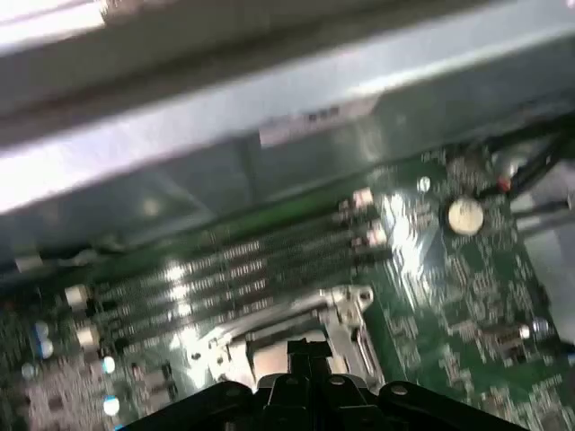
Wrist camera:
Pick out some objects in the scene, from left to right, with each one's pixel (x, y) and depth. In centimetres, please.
1. green motherboard: [466, 319], 19.5 cm
2. black cable: [546, 127], 22.1 cm

